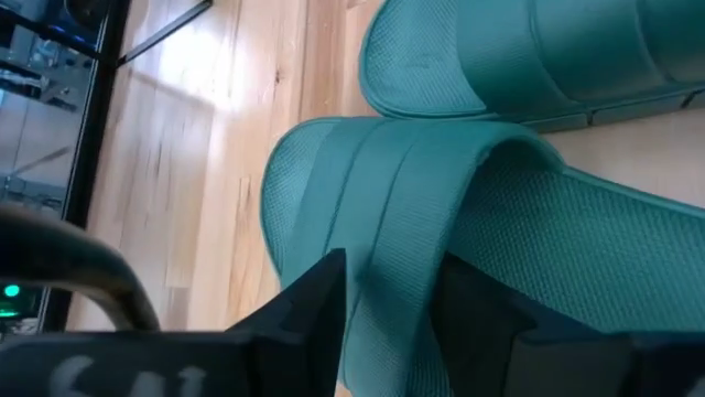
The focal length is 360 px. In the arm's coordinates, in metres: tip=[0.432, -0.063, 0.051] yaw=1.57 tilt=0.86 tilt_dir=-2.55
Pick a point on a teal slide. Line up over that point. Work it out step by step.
Teal slide: pixel (441, 211)
Where the gripper would land: (387, 264)
Offset right in the picture ≈ 0.023 m
Offset up in the picture ≈ 0.009 m
Picture right, in the arm's axes = (cos(yaw), sin(yaw)) = (cos(1.57), sin(1.57)) = (0.001, 1.000)
Picture up, in the arm's axes = (-sin(yaw), cos(yaw)) = (-1.000, 0.001)
Move = offset right × picture right + offset up × picture up = 0.023 × (0.001, 1.000) + 0.009 × (-1.000, 0.001) = (-0.009, 0.023) m
New position = tip + move = (0.432, -0.063) + (-0.009, 0.023) = (0.423, -0.040) m
Distance to move = √((-0.009)² + 0.023²) = 0.025 m
Lined up to begin with (within 0.02 m)? 0.025 ≥ 0.02, so no
